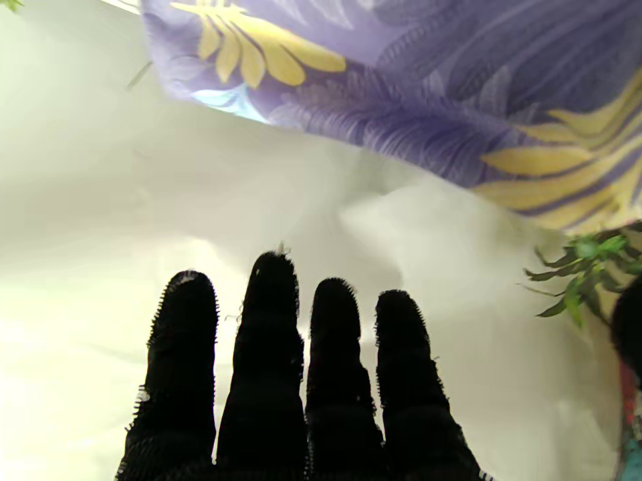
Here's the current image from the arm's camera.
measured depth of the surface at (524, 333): 792 millimeters
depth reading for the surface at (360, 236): 714 millimeters
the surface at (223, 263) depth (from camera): 553 millimeters
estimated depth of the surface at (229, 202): 554 millimeters
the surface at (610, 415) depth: 801 millimeters
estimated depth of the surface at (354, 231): 708 millimeters
